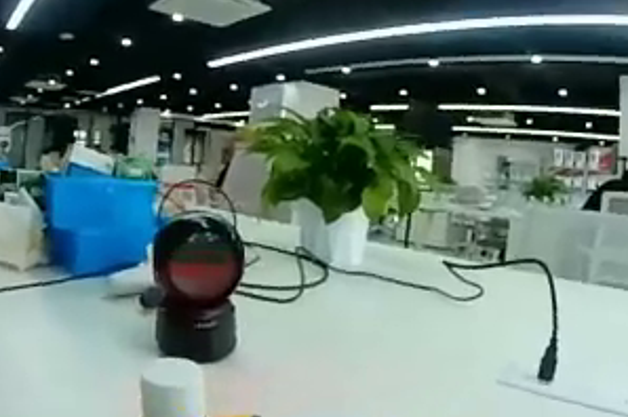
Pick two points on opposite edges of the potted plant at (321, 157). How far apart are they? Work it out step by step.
Actual size ≈ 26.8 cm
Opposite edges: (284, 118), (380, 218)
Size in pixels = √((380 − 284)² + (218 − 118)²) = 139 px
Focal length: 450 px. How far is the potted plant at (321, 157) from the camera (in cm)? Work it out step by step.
Depth = focal length × actual size ÷ size in pixels = 450 × 26.8 ÷ 139 = 86.8 cm
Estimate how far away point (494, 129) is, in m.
4.933
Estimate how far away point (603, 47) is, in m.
3.943
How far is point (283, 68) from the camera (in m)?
5.400
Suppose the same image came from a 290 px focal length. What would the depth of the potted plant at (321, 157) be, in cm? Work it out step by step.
Depth = focal length × actual size ÷ size in pixels = 290 × 26.8 ÷ 139 = 55.9 cm
